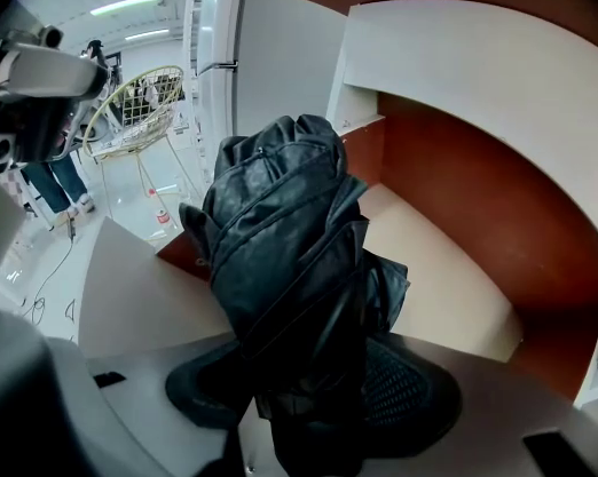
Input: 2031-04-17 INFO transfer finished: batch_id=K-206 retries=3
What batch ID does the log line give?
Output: K-206
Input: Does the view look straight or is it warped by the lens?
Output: It is noticeably warped, with edges curving like a wide-angle or fisheye shot.
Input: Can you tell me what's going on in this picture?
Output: A gripper holds a bundle of shiny black material in front of an open wooden compartment with pale and reddish-brown panels, with a wire chair and someone's legs in the room behind.
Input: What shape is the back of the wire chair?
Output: Rounded
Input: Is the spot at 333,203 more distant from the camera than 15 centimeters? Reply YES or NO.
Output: NO
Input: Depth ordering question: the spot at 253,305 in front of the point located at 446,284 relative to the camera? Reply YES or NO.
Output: YES
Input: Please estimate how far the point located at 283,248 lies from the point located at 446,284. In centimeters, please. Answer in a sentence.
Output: The vector from the point located at 283,248 to the point located at 446,284 has a length of 19.2 centimeters.
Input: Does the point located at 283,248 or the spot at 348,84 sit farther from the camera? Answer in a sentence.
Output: Depth comparison of the point located at 283,248 and the spot at 348,84: the farther is the spot at 348,84.
